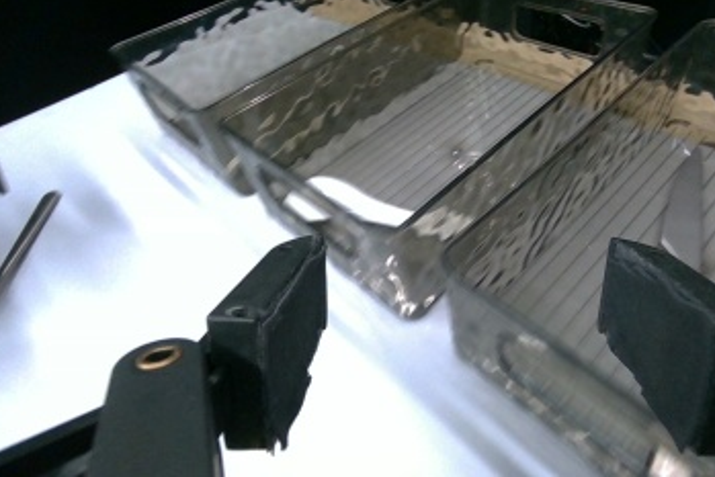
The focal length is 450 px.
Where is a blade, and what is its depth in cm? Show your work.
Location: (683, 213)
Edges: (666, 208), (701, 208)
Span in pixels = 701 - 666 = 35 px
True span ~ 2.1 cm
Depth = focal length * true span / span in pixels = 450 * 2.1 / 35 = 27.0 cm
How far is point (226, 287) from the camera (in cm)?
28.1
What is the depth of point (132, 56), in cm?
36.6
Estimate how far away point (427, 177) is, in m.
0.324
